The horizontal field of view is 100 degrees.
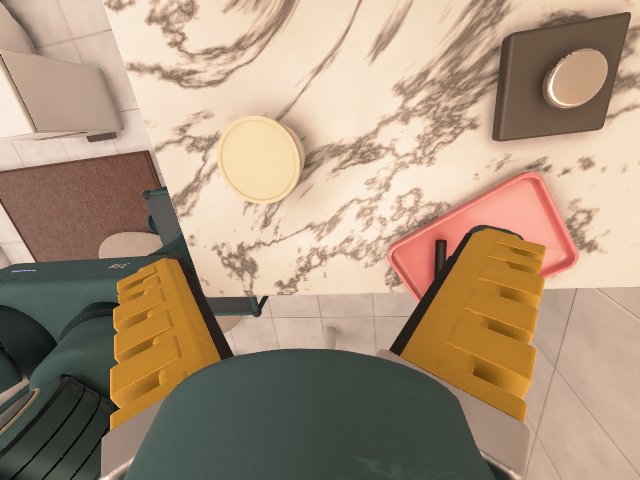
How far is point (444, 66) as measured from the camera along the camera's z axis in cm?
32.0

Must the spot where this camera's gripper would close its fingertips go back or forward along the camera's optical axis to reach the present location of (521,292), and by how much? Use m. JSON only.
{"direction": "back", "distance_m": 0.047}

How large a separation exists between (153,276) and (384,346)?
166.9cm

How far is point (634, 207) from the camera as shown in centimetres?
35.0

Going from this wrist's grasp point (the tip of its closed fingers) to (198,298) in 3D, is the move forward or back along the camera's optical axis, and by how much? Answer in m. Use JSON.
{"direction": "back", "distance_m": 0.028}

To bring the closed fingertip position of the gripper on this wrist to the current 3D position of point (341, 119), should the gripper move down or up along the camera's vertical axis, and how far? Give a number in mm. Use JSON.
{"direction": "up", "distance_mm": 173}

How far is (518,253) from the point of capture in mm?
87

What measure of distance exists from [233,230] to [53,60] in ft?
3.964

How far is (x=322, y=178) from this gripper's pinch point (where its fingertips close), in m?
0.294

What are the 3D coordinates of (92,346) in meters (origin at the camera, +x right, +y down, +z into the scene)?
(-0.311, 0.146, 0.369)

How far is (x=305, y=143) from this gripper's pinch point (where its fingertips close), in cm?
30.0

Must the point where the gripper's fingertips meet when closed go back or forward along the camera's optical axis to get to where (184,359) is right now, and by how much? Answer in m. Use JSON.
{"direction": "back", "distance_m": 0.051}

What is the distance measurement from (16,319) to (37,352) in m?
0.068

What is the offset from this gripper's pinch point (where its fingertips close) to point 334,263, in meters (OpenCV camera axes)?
(0.023, 0.026, 0.329)

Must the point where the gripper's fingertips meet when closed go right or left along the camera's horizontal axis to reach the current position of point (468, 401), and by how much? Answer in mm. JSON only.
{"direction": "right", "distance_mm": 26}

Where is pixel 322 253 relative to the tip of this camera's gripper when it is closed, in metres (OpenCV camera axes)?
(0.003, 0.009, 0.325)

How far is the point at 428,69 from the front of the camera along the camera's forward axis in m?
0.324

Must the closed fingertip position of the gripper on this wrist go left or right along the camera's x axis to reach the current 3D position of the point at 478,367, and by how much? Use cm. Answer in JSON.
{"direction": "right", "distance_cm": 3.3}

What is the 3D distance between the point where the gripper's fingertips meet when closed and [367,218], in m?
0.302

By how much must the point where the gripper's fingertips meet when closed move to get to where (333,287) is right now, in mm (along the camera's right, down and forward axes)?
(22, 69, 348)
